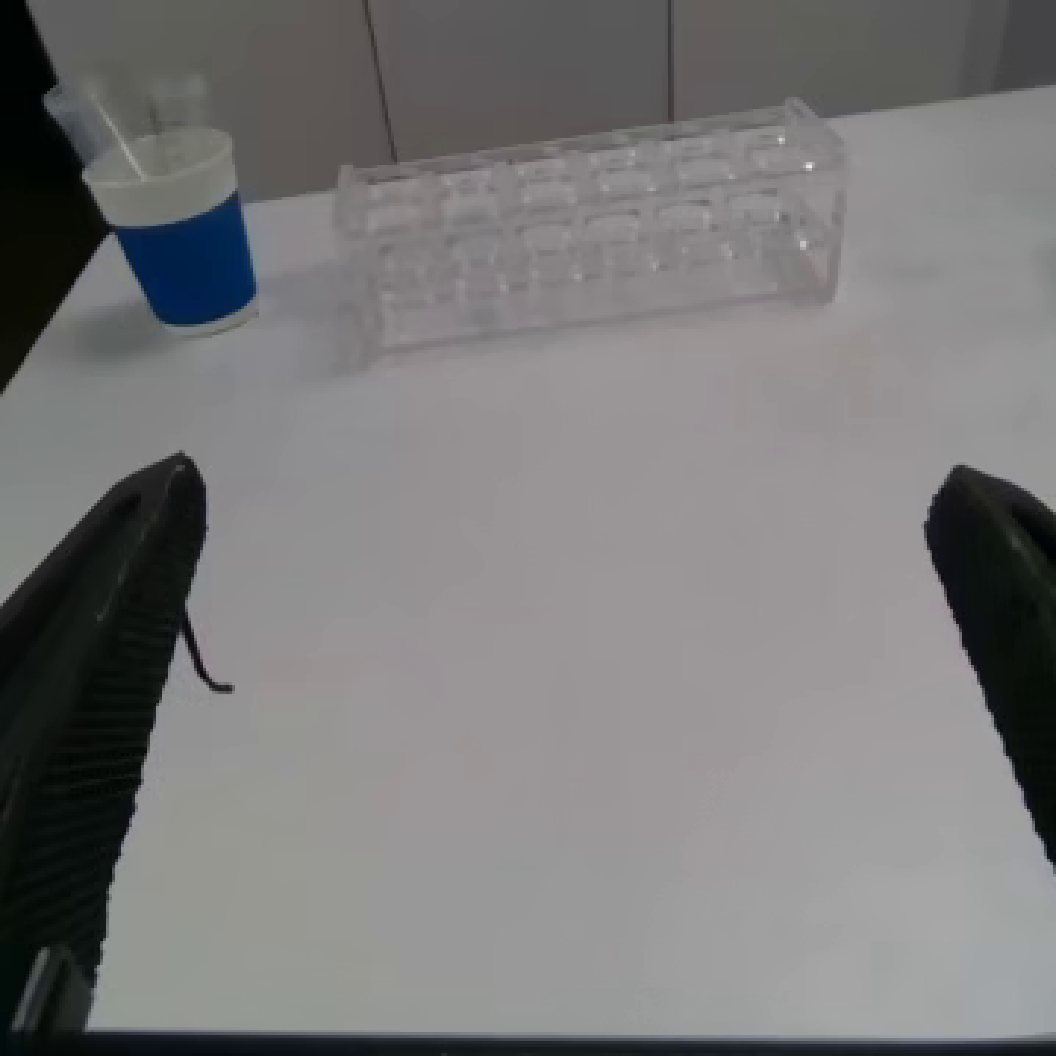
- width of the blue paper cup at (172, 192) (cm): 6.4
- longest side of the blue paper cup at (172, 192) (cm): 10.3
